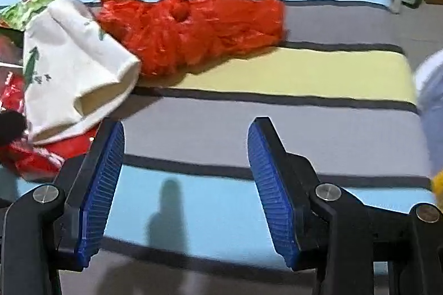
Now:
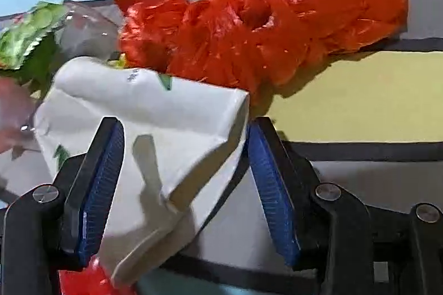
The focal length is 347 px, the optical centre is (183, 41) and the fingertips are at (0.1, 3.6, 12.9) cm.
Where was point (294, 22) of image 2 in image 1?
[204, 23]
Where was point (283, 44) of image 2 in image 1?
[195, 35]
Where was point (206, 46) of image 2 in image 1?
[148, 28]
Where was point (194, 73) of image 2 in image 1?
[139, 43]
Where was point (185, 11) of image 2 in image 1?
[138, 8]
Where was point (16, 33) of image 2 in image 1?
[23, 7]
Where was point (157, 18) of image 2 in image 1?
[121, 10]
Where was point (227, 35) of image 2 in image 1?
[161, 23]
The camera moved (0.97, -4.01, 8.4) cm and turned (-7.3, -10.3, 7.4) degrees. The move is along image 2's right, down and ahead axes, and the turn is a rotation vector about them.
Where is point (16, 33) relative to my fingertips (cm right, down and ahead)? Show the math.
In image 1: (23, 7)
Lens distortion: noticeable, but triangulation still works here
Without the rotation = (23, 7) rotated by (7.3, 10.3, -7.4) degrees = (86, -19)
Shift in x = 86 - 16 = 70 px
Pixels from centre = 86 - 183 = -97 px
Depth = (focal length * move right - pixels from centre * move ahead) / shift = (347 * 0.97 - (-97) * 8.4) / 70 = (336.59 - (-814.8)) / 70 = 1151.39 / 70 = 16.4 cm
Right of the camera ~ -8.6 cm
Down from the camera ~ -0.4 cm
Offset = (right, down, depth) - fingertips = (-8.6, -0.4, 16.4) - (0.1, 3.6, 12.9) = (-8.7, -4.0, 3.5) cm
Between the fingers? no
